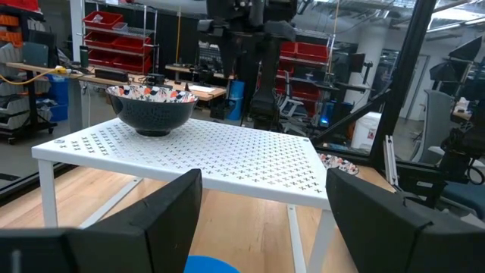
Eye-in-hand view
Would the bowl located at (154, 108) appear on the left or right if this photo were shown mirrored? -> Right.
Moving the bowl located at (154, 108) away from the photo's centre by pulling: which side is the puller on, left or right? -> Left.
